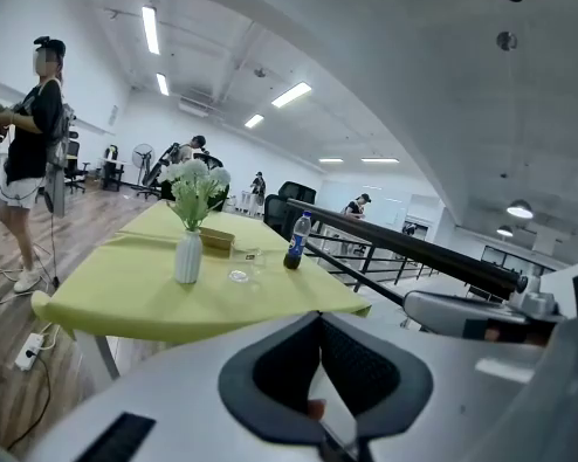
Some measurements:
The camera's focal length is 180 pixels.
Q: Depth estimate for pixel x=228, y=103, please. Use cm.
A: approx. 471.6 cm
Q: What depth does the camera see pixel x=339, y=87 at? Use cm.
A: approx. 275.8 cm
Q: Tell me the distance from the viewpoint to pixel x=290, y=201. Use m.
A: approx. 1.265 m
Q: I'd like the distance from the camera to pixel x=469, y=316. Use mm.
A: approx. 83 mm
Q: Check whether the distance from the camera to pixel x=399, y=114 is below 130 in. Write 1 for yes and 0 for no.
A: 1
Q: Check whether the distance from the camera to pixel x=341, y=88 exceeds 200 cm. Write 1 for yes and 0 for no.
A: 1
